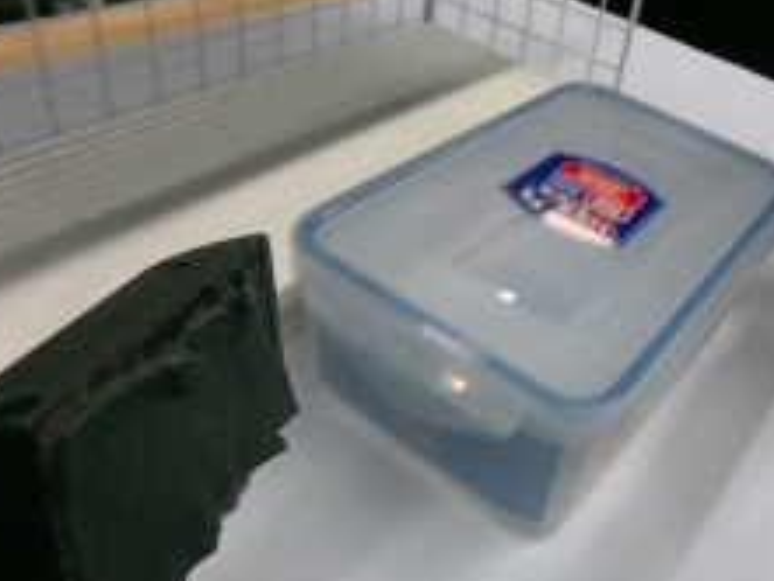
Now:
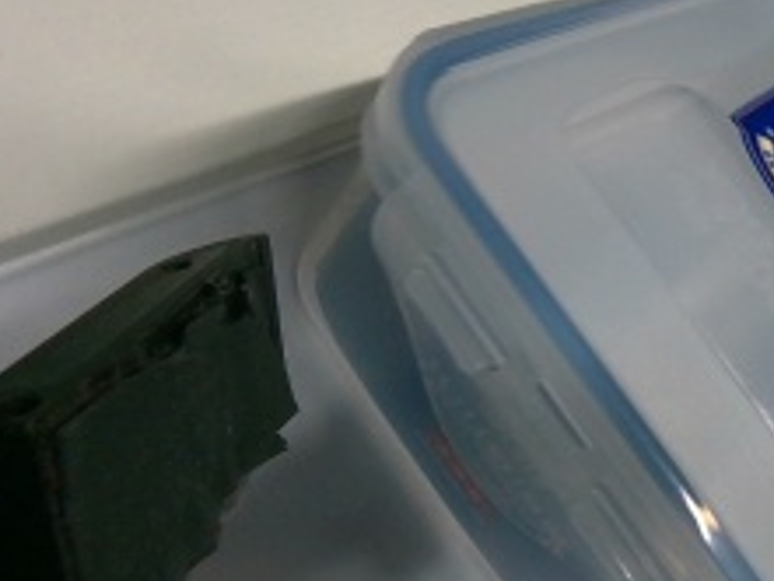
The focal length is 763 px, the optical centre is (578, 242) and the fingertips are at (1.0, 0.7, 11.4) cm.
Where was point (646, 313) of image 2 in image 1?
[446, 285]
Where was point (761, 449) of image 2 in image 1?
[528, 326]
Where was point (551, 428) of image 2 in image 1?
[413, 355]
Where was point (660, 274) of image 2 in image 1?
[456, 268]
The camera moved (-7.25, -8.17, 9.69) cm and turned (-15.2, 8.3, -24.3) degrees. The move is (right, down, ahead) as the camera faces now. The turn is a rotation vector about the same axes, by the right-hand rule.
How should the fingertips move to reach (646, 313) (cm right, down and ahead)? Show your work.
Match in image 1: (446, 285)
Lens distortion: small
Without the rotation = (446, 285) rotated by (15.2, -8.3, 24.3) degrees = (363, -4)
Disparity in y = -4 - 313 = -317 px
Pixels from centre = -4 - 242 = -246 px
Depth = (focal length · move down - pixels from centre · move ahead) / disparity = (763 · (-8.17) - (-246) · 9.69) / (-317) = (-6233.71 - (-2383.74)) / (-317) = -3849.97 / (-317) = 12.1 cm
Right of the camera = (x - centre x) · depth / focal length = (646 - 578) · 12.1 / 763 = 1.1 cm
Down from the camera = (y - centre y) · depth / focal length = (313 - 242) · 12.1 / 763 = 1.1 cm
From the fingertips = (right, down, depth) - fingertips = (1.1, 1.1, 12.1) - (1.0, 0.7, 11.4) = (0.1, 0.4, 0.7) cm
Between the fingers? maybe
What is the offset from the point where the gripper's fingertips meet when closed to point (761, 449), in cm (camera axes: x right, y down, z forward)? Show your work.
Match in image 1: (528, 326)
Lens distortion: small
Without the rotation = (528, 326) rotated by (15.2, -8.3, 24.3) degrees = (429, 75)
Disparity in y = 75 - 449 = -374 px
Pixels from centre = 75 - 242 = -167 px
Depth = (focal length · move down - pixels from centre · move ahead) / disparity = (763 · (-8.17) - (-167) · 9.69) / (-374) = (-6233.71 - (-1618.23)) / (-374) = -4615.48 / (-374) = 12.3 cm
Right of the camera = (x - centre x) · depth / focal length = (761 - 578) · 12.3 / 763 = 3.0 cm
Down from the camera = (y - centre y) · depth / focal length = (449 - 242) · 12.3 / 763 = 3.3 cm
From the fingertips = (right, down, depth) - fingertips = (3.0, 3.3, 12.3) - (1.0, 0.7, 11.4) = (2.0, 2.6, 0.9) cm
Between the fingers? no
